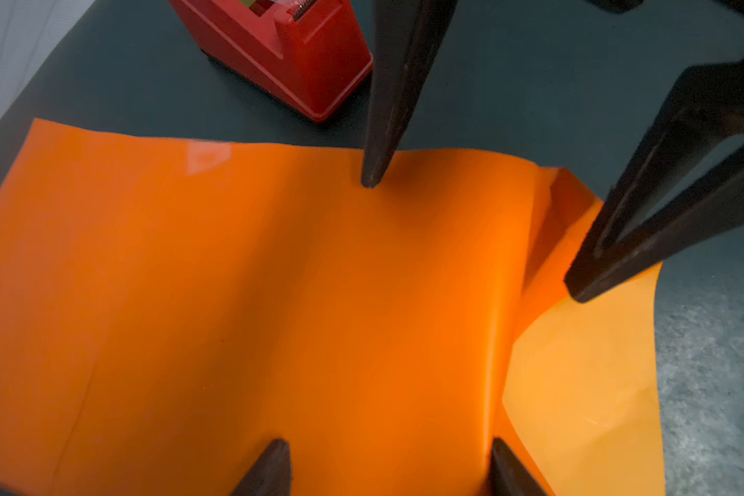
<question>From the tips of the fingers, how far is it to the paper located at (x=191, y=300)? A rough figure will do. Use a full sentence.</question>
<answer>The paper located at (x=191, y=300) lies roughly 9 centimetres from the fingertips.</answer>
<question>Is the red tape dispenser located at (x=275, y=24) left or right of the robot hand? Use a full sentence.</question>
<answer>In the photo, the red tape dispenser located at (x=275, y=24) is found to the left of the gripper.</answer>
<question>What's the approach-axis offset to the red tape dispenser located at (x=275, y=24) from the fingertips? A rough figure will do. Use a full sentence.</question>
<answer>The gripper's remaining advance to be level with the red tape dispenser located at (x=275, y=24) is 16 centimetres.</answer>
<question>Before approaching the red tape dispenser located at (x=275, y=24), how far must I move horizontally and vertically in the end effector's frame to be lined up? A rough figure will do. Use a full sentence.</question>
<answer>Aligning the claw with the red tape dispenser located at (x=275, y=24) in the gripper frame takes 6 centimetres left and 11 centimetres up.</answer>
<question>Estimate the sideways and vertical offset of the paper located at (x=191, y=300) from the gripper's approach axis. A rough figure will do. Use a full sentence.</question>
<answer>The alignment correction needed for the paper located at (x=191, y=300) in the gripper frame is 7 centimetres left and 2 centimetres up.</answer>
